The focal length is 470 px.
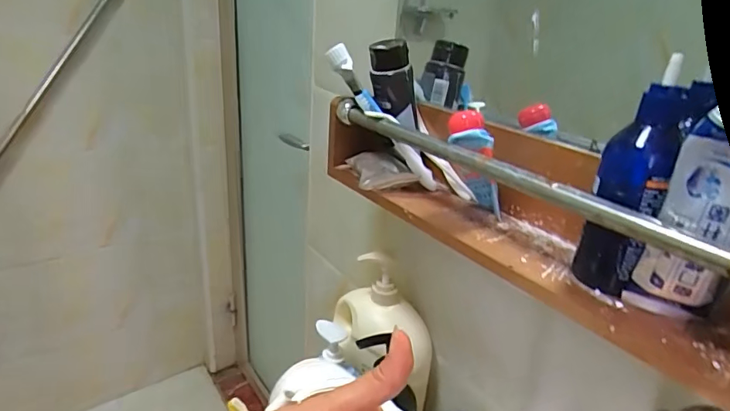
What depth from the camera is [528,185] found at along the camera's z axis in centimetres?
37.4

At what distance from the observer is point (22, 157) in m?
1.24

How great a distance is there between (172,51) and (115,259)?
2.210 feet

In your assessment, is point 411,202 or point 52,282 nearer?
point 411,202

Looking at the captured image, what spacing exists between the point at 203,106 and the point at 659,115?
4.577 ft

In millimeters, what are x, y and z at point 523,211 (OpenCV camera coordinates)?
(157, 6, 471)

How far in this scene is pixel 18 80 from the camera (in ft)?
3.77

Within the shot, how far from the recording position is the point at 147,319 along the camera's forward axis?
1.54 meters

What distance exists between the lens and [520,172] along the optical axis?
1.242 ft

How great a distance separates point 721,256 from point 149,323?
5.286 ft

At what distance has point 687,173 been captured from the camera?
0.946 feet

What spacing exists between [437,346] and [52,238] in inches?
46.94

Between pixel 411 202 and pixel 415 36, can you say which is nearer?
pixel 411 202

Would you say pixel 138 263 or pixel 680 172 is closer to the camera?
pixel 680 172

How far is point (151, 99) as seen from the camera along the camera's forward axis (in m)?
1.45

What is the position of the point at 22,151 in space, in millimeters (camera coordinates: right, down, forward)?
(-893, -140, 1236)

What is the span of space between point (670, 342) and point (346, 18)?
0.94 metres

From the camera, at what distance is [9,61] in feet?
3.67

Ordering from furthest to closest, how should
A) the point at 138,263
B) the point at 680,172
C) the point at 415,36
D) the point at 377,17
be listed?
the point at 415,36
the point at 138,263
the point at 377,17
the point at 680,172

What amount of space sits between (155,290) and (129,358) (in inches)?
9.03

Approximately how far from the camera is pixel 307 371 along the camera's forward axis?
0.39 m

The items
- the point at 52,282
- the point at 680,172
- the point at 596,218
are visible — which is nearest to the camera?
the point at 680,172

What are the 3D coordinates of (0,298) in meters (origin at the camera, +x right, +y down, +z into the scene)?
(-0.979, 0.250, 1.272)
